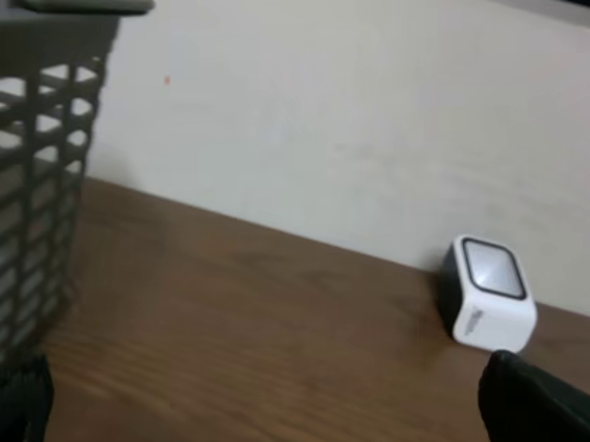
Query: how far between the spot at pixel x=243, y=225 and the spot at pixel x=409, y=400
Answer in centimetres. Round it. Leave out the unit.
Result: 32
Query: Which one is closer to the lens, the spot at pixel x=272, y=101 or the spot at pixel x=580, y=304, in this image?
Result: spot at pixel x=272, y=101
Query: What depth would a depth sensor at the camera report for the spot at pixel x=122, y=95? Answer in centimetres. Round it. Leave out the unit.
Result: 59
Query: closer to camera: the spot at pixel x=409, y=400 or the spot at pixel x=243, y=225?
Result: spot at pixel x=409, y=400
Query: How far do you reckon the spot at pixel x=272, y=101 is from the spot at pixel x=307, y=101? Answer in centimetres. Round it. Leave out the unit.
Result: 4
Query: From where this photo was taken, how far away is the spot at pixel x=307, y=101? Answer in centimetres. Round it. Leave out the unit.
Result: 58
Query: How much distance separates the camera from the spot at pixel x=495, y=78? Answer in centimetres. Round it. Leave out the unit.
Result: 56
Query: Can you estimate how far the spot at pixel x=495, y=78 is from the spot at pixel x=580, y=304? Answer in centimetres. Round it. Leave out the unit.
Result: 37
